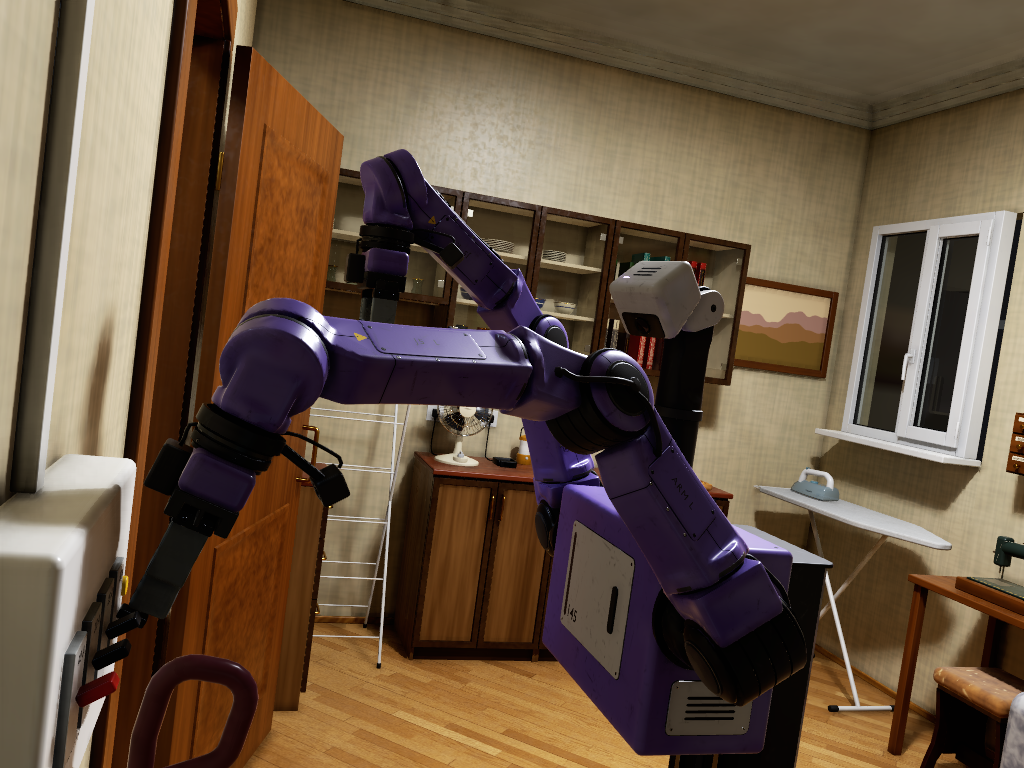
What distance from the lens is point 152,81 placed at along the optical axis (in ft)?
3.188

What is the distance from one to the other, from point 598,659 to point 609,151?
11.912 feet

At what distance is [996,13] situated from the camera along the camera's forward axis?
3362 millimetres

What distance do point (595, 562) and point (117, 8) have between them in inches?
31.58

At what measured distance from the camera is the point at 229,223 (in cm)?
203.0

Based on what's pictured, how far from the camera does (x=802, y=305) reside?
15.503 feet

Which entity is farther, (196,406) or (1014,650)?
(1014,650)

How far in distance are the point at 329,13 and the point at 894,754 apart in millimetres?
4044

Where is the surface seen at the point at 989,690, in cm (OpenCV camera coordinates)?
(173.2, 111.2, 306.6)

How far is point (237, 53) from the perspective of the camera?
2.009 metres

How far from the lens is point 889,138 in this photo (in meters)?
4.619

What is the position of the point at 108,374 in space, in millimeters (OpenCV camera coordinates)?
(-433, -10, 906)

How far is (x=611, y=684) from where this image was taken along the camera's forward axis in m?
1.016

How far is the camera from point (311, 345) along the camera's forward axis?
63.4cm

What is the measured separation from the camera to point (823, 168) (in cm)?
469.8

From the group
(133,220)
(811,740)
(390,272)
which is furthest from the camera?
(811,740)

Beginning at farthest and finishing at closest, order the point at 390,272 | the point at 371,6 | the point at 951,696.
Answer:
the point at 371,6, the point at 951,696, the point at 390,272

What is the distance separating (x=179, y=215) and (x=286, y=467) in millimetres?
993

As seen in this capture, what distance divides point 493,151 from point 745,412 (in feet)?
6.492

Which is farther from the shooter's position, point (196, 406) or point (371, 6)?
point (371, 6)

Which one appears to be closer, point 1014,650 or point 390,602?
point 1014,650

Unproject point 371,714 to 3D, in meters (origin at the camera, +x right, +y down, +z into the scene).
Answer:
(-0.536, 1.261, 3.226)

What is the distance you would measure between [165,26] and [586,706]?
319.1cm
